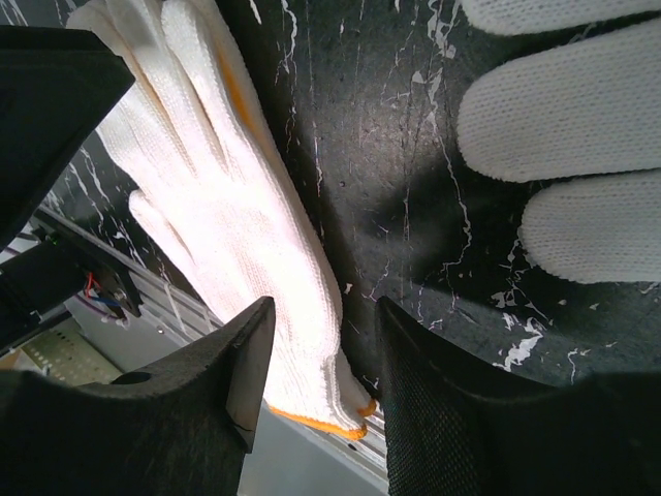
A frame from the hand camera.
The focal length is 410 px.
What distance is the point at (x=531, y=143) from the camera at? [m] Leave out the unit.

0.094

quick q: the point at (x=168, y=216) farther from cam than the point at (x=233, y=225)? Reply YES or NO.

YES

Could you check if the point at (x=188, y=42) is closer to the camera than 0.31 meters? Reply YES or NO.

YES

When you look at this photo, can you tell me which of the two, the point at (x=140, y=60) or the point at (x=118, y=241), is positioned farther away from the camera that took it?

point at (x=118, y=241)

At what distance from the camera does the point at (x=542, y=155) appear? [m] Leave out the unit.

0.094

